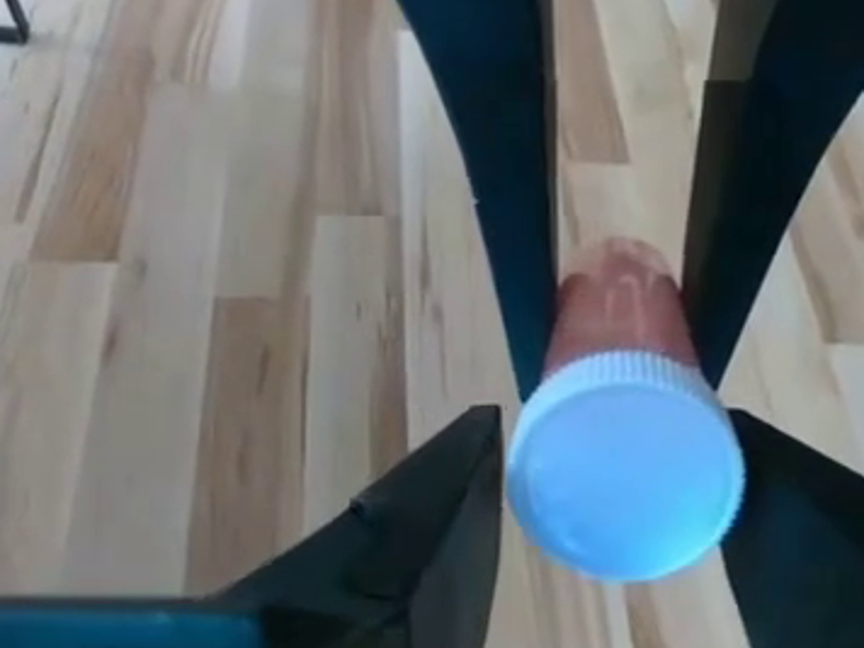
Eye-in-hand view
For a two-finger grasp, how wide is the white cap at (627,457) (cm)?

2.6 centimeters

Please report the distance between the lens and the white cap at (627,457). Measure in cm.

8.7 centimeters

